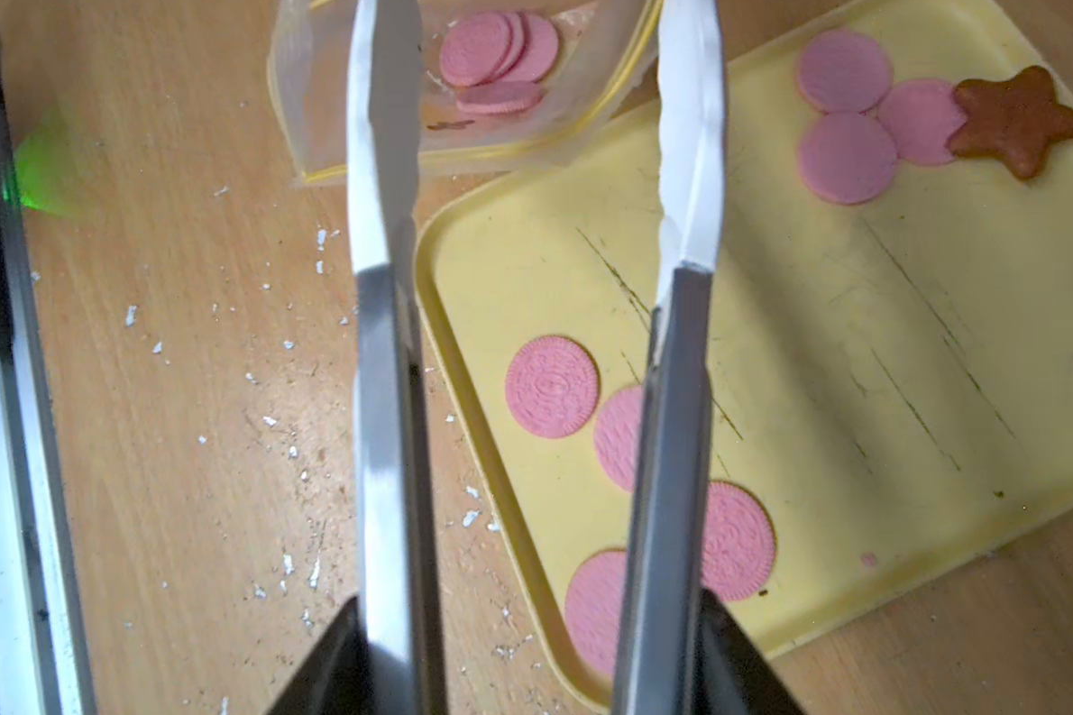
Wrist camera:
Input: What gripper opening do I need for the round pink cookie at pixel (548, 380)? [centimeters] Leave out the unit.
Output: 4.2
